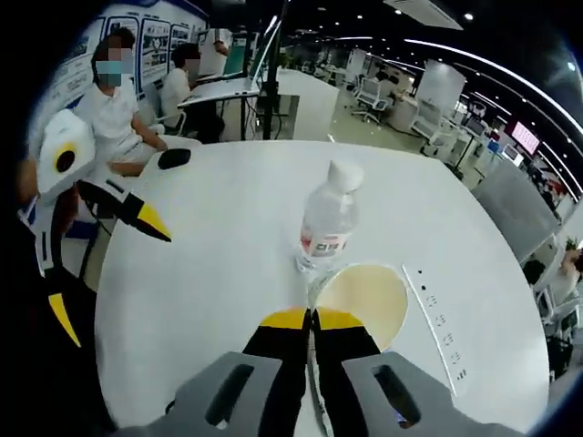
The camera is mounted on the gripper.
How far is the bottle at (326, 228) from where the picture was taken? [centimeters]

22.1

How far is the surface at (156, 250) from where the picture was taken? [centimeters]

26.9

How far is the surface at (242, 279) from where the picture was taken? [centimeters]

27.7

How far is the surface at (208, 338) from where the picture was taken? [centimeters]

20.7

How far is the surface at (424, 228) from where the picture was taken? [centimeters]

42.2

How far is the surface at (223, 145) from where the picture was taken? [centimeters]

51.6

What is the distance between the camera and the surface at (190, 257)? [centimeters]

27.9

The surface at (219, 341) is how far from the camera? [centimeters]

20.7

